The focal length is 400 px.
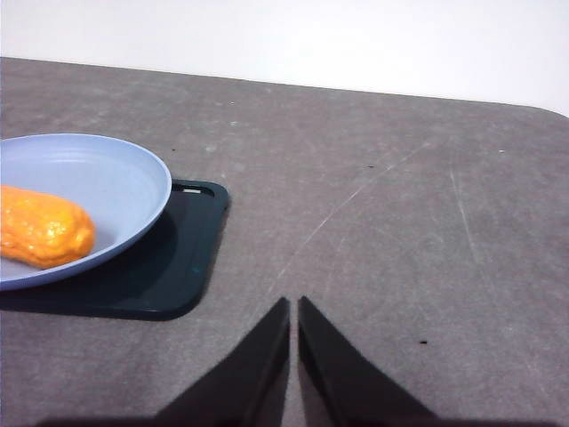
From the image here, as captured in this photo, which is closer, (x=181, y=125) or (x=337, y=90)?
(x=181, y=125)

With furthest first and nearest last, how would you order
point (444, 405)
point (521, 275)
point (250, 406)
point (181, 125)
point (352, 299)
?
1. point (181, 125)
2. point (521, 275)
3. point (352, 299)
4. point (444, 405)
5. point (250, 406)

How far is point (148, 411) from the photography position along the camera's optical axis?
20.8cm

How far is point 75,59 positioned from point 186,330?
61.6 cm

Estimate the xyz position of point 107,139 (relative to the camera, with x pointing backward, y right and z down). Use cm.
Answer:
(-38.4, -17.6, -7.0)

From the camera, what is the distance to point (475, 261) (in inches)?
13.28

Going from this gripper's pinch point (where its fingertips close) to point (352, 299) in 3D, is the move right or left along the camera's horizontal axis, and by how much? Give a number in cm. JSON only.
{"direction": "right", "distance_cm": 4.3}

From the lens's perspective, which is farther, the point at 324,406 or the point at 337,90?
the point at 337,90

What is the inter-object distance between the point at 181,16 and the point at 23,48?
0.278 m

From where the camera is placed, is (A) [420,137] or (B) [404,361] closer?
(B) [404,361]

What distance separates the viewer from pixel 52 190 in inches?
13.81

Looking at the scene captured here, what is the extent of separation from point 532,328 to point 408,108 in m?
0.444

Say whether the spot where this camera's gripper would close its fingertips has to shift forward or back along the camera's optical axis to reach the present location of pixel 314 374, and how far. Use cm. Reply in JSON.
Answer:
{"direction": "back", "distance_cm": 3.8}

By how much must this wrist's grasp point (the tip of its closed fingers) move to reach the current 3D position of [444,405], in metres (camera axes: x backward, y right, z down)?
(-0.103, 0.085, 0.079)

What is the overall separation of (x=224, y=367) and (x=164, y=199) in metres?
0.250

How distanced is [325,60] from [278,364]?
648 mm

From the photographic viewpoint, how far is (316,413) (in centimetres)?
8.7

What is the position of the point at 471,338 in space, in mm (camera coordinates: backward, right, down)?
(-268, 120, 84)

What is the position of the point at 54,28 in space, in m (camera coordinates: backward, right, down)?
(-0.650, -0.384, -0.297)

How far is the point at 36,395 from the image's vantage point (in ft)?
0.685

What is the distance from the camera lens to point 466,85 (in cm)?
68.8

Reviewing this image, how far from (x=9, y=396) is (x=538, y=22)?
2.573 ft

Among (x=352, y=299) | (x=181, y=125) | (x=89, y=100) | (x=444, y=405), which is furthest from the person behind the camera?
(x=89, y=100)

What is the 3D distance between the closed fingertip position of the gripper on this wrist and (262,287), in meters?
0.169

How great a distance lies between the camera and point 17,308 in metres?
0.253

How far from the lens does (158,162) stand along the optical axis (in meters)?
0.352

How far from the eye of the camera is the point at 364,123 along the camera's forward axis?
1.894ft
